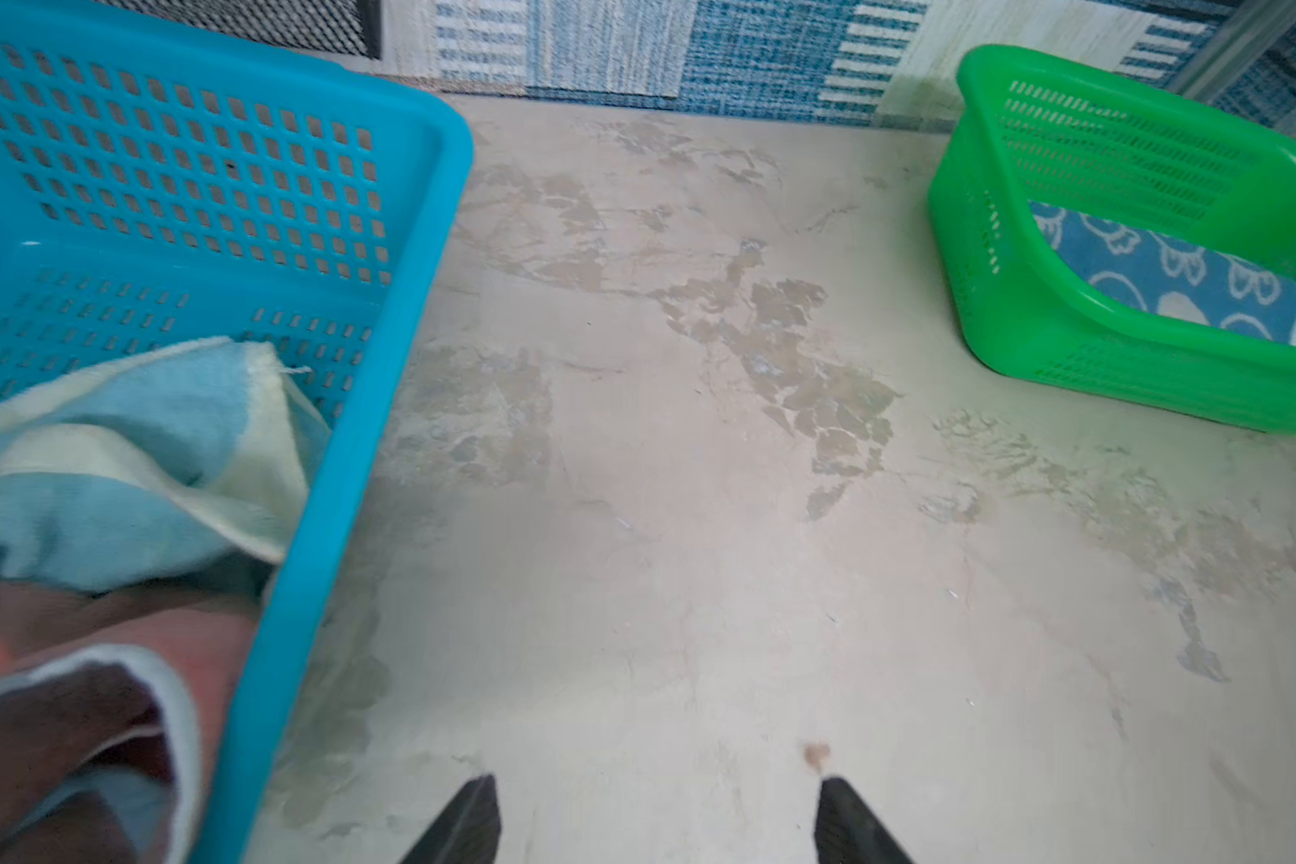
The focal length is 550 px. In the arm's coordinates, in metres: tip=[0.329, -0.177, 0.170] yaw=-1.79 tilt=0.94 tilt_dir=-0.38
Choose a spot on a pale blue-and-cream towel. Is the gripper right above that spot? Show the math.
Pale blue-and-cream towel: at (119, 467)
Spot straight below the gripper: (575, 742)
Error right in the picture: about -0.168 m
Error up in the picture: about 0.082 m
Picture right, in the arm's axes = (cos(yaw), sin(yaw)) = (cos(-1.79), sin(-1.79)) = (-0.217, -0.976)
Picture up, in the arm's axes = (-sin(yaw), cos(yaw)) = (0.976, -0.217)
Move = error right * picture right + error up * picture up = -0.168 * (-0.217, -0.976) + 0.082 * (0.976, -0.217) = (0.116, 0.146) m
Goal = tip + move = (0.329, -0.177) + (0.116, 0.146) = (0.445, -0.031) m
Distance to move = sqrt(0.116^2 + 0.146^2) = 0.186 m
Lined up (within 0.02 m)? 0.186 >= 0.02, so no
